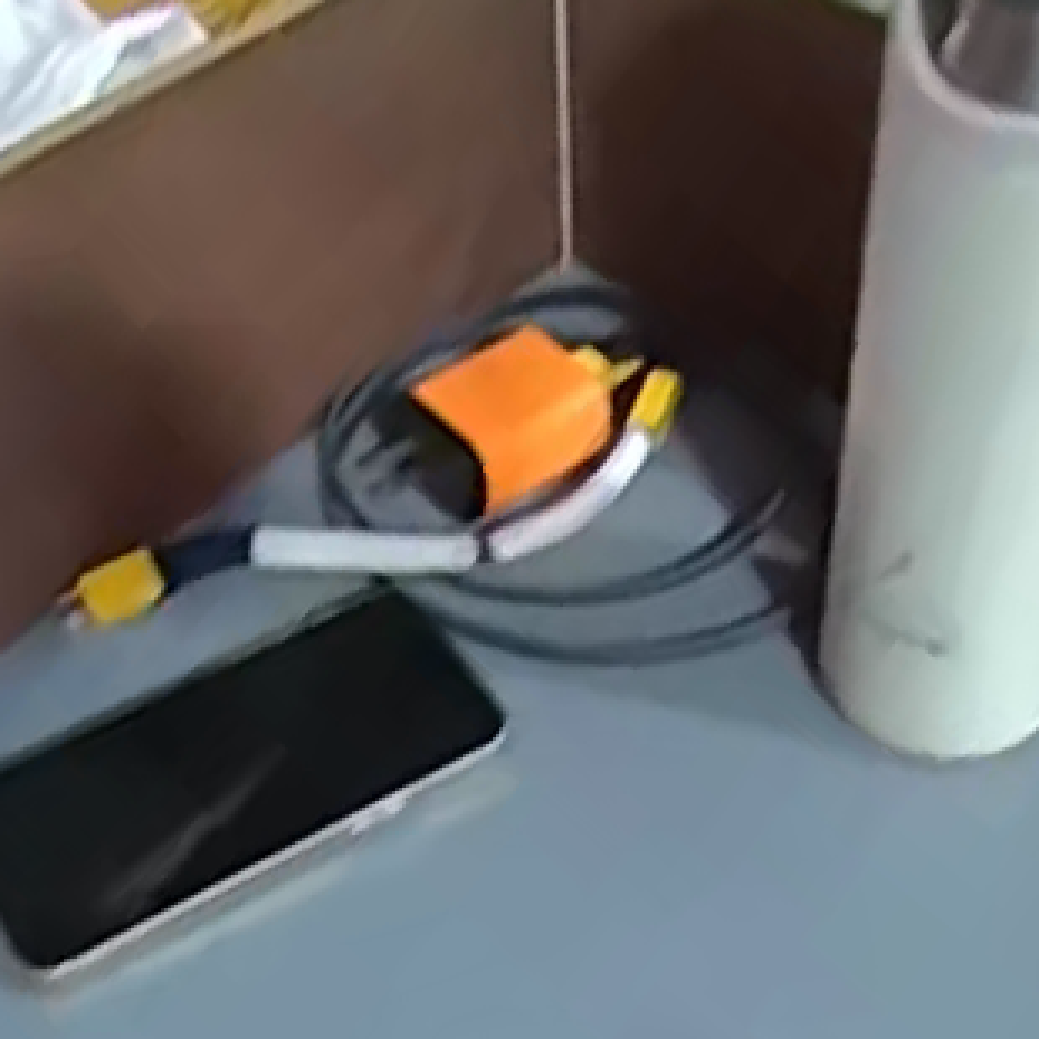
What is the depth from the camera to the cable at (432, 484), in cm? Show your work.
Edge pixels: (316, 472), (786, 472)
True span parallel to the image plane ~ 14.9 cm
Span in pixels = 786 - 316 = 470 px
Focal length ~ 1910 px
Distance = focal length * true span / span in pixels = 1910 * 14.9 / 470 = 60.6 cm
